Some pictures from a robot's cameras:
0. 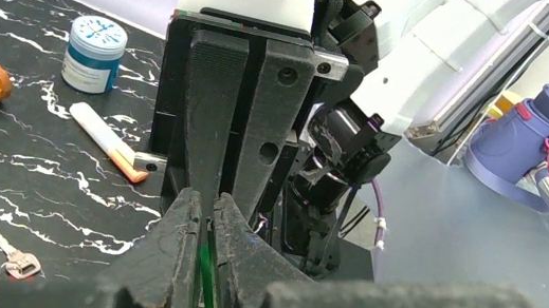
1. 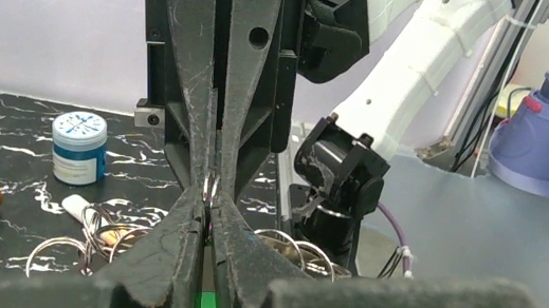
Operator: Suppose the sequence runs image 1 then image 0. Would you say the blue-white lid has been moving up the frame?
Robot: yes
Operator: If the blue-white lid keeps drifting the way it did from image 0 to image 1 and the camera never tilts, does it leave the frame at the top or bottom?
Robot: bottom
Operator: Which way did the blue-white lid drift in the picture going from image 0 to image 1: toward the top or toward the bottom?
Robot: toward the bottom
